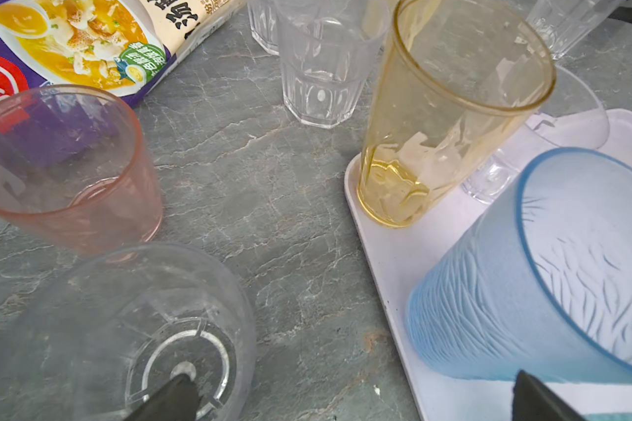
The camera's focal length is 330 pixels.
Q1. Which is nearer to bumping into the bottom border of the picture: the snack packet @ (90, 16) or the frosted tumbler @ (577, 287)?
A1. The frosted tumbler.

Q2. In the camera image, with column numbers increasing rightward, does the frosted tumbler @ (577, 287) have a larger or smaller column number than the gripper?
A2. Larger.

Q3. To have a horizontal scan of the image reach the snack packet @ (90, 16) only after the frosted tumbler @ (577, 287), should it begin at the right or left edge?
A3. Right.

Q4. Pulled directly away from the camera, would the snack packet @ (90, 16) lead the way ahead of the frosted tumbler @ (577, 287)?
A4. Yes.

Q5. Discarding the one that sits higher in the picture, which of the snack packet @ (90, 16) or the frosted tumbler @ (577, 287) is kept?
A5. The frosted tumbler.

